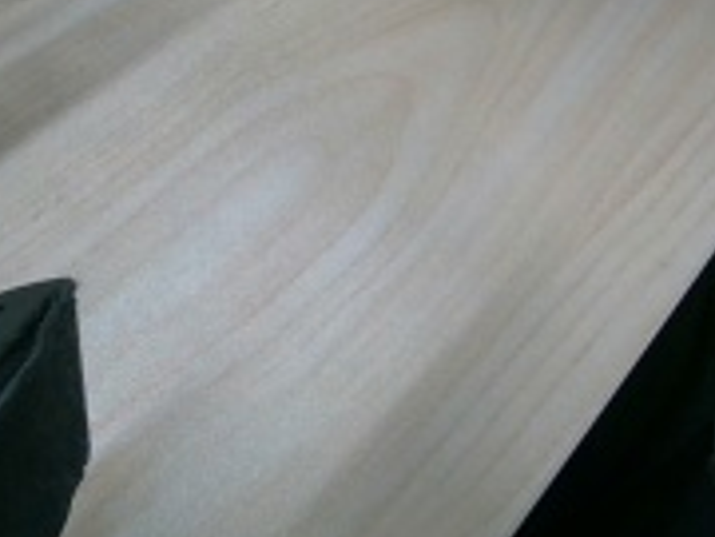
(1) Determine whether the spot at (220, 292) is located at a distance greater than 300 millimetres from the camera. Reply YES or NO.
Solution: NO
(2) Estimate how far from the lens the spot at (137, 344) is. Report lengths in millimetres.
Solution: 124 millimetres
(3) farther from camera: the spot at (427, 93) or the spot at (558, 356)?
Solution: The spot at (427, 93)
(4) What distance is the spot at (125, 352) from the camera at (millimetres)?
Solution: 123 millimetres
(5) What's the z-distance of the spot at (438, 511) from the camera (millimetres)?
Solution: 122 millimetres
(6) Tell me the distance between the camera and the spot at (105, 352). Report lengths in millimetres.
Solution: 123 millimetres
